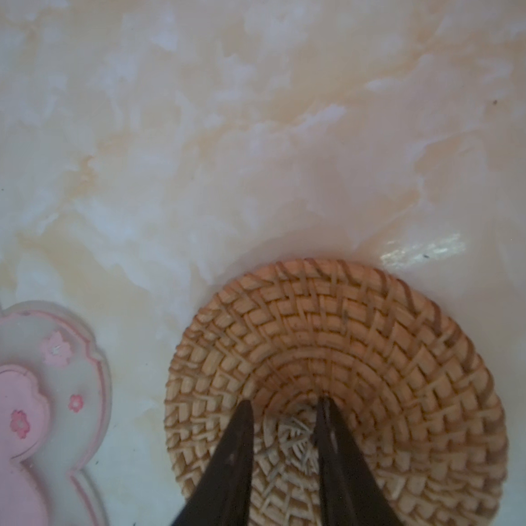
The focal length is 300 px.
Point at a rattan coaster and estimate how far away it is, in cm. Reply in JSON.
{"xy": [335, 359], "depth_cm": 9.3}
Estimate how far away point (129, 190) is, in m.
0.112
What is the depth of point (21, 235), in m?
0.122
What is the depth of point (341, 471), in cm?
6.9
